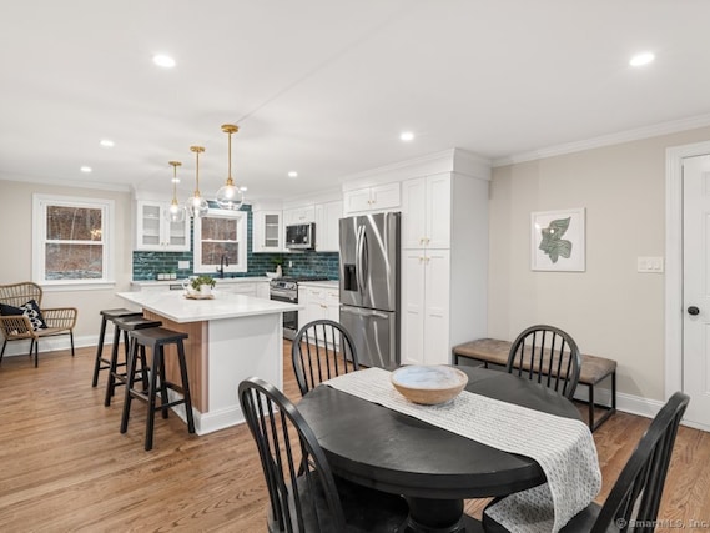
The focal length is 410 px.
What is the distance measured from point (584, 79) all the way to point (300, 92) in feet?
5.52

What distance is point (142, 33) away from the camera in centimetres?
188

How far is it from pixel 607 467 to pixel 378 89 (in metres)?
2.71

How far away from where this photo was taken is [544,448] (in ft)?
4.08

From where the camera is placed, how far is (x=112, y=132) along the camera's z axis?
3356mm

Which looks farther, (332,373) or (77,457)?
(332,373)

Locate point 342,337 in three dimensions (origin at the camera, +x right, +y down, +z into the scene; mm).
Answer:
(-79, 440, 2526)

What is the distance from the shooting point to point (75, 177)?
527 centimetres

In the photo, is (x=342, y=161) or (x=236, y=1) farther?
(x=342, y=161)

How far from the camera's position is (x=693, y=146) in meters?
3.07

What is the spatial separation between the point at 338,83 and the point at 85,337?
529 cm

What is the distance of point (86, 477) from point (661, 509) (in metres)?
3.16

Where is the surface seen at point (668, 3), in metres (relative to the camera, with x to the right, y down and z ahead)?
(1.29, -1.08, 1.70)

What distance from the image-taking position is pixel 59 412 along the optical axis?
3.29 m

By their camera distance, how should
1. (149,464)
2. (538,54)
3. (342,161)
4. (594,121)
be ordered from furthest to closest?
(342,161) → (594,121) → (149,464) → (538,54)

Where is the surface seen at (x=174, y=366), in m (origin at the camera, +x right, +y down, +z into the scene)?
(-1.55, 0.86, 3.48)

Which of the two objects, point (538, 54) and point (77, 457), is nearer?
point (538, 54)

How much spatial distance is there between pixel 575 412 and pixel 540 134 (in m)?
2.55

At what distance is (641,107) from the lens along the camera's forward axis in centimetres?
284

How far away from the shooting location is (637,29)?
6.16 ft

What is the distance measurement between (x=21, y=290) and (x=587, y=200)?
21.4 feet

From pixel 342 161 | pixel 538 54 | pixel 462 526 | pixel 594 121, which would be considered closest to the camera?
pixel 462 526

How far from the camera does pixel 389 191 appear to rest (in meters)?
4.51
